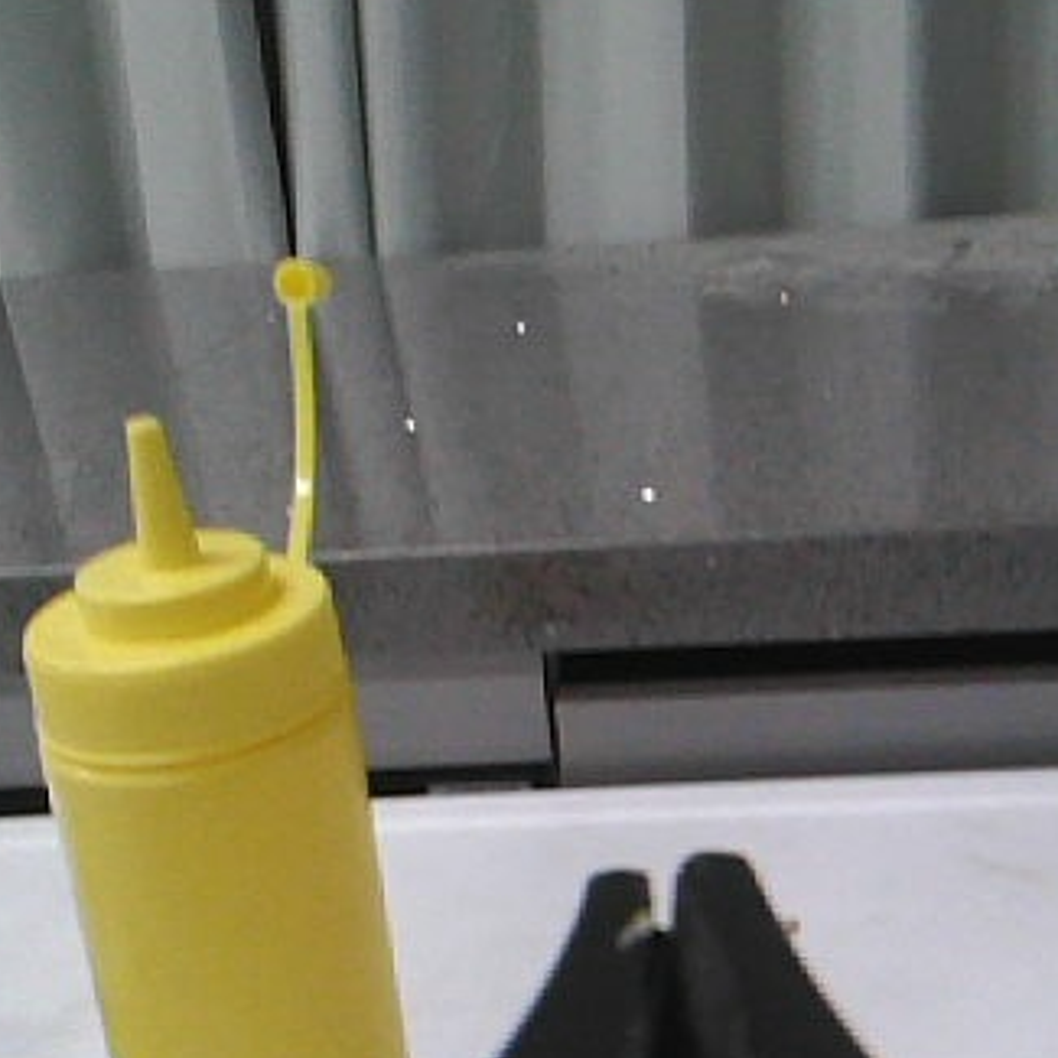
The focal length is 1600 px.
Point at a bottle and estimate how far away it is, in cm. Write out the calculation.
Pixel: (203, 763)
Edge pixels: (78, 899), (371, 836)
Size in pixels = sqrt((371 - 78)^2 + (899 - 836)^2) = 300 px
True size ≈ 5.9 cm
Distance = focal length * true size / size in pixels = 1600 * 5.9 / 300 = 31.5 cm
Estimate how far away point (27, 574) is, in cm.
56.2
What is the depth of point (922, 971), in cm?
46.7
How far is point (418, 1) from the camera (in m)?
1.10
